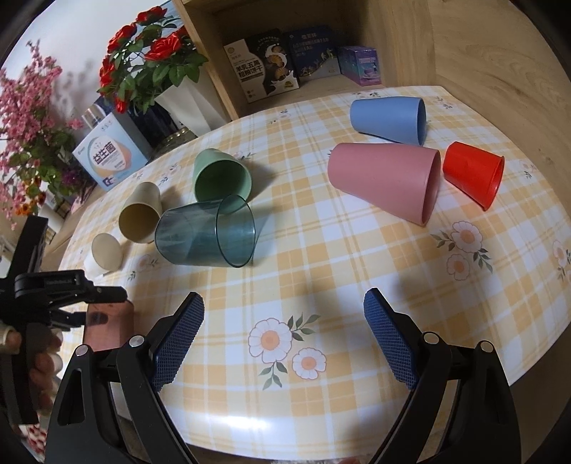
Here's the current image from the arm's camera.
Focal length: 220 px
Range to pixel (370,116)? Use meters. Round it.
0.26 m
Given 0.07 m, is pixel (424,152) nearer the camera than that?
no
